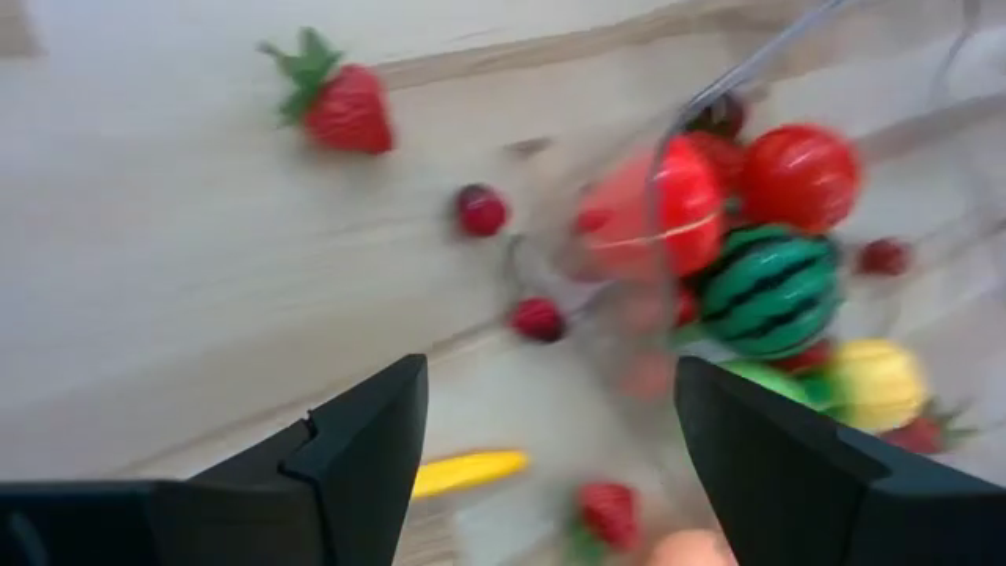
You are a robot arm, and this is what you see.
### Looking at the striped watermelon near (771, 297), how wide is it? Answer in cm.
5.8

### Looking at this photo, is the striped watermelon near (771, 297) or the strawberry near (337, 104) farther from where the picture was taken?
striped watermelon

